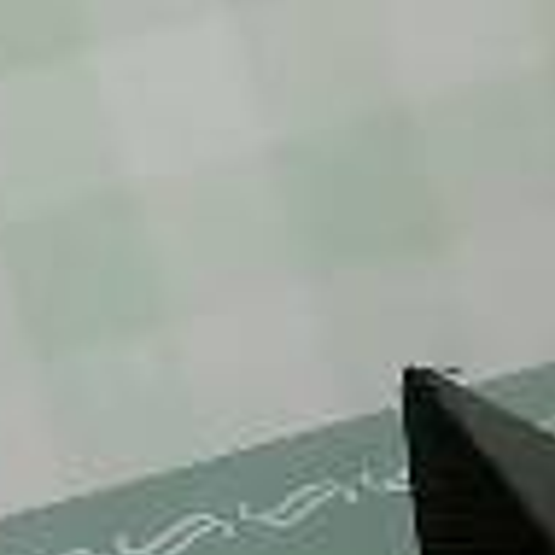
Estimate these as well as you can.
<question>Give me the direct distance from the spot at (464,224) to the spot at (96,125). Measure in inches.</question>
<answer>Close to 4.0in.</answer>
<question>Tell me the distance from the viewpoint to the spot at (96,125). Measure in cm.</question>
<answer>Estimated at 37.6cm.</answer>
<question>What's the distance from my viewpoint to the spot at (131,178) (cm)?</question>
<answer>Looks like 37.8cm.</answer>
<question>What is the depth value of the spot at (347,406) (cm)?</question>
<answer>It's about 38.7cm away.</answer>
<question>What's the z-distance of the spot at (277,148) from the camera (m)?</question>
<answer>I'd estimate 0.379m.</answer>
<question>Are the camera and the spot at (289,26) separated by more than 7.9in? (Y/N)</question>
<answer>Y</answer>
